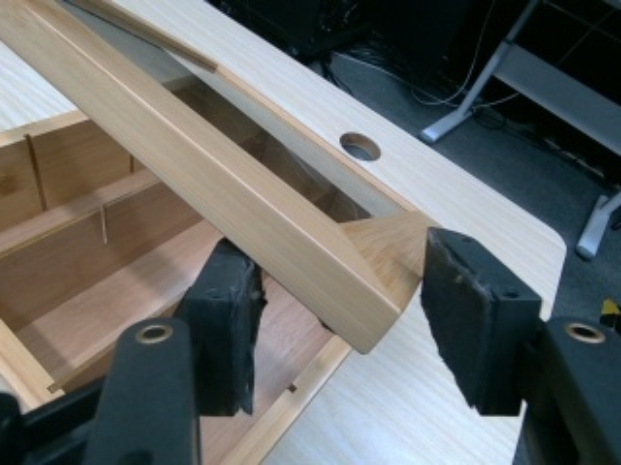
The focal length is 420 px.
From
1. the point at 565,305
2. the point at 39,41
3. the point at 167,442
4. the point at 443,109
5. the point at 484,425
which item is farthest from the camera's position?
the point at 443,109

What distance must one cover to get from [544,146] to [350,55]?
1.026 meters

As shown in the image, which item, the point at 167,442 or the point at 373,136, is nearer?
the point at 167,442

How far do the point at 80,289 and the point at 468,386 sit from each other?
0.247m

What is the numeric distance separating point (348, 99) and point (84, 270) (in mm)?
387

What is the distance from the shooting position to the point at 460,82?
6.734 feet

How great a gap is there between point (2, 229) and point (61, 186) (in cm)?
4.4

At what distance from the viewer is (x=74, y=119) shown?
0.852ft

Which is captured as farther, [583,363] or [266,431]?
[266,431]

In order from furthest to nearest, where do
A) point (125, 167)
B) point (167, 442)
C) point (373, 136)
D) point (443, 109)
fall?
1. point (443, 109)
2. point (373, 136)
3. point (125, 167)
4. point (167, 442)

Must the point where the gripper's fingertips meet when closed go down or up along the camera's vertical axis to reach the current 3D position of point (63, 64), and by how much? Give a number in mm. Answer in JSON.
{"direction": "up", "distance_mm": 50}

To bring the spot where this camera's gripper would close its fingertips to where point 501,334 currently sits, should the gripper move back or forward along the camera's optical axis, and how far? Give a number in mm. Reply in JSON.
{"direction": "back", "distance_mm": 40}

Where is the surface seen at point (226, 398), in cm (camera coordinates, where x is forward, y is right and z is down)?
(7.6, -1.5, 3.0)

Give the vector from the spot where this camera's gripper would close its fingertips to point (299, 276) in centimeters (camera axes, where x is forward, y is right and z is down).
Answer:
(-2.5, -1.0, 0.1)

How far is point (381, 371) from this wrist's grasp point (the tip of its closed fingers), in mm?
212

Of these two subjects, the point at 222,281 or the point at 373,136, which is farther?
the point at 373,136

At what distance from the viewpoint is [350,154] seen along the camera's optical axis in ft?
1.553

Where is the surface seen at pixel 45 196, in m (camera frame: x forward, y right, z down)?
(0.277, -0.176, -0.024)

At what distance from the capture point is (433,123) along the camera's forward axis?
6.045 feet

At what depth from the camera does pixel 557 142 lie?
202.2 centimetres

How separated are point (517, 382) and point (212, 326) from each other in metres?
0.054

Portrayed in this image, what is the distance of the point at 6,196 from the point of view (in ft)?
0.831

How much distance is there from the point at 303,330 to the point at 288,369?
0.102ft

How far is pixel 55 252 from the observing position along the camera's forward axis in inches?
8.62

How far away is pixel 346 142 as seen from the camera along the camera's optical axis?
1.604 feet

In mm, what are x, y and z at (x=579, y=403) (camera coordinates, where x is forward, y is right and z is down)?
(55, 35, 23)

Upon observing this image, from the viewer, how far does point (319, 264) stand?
85mm
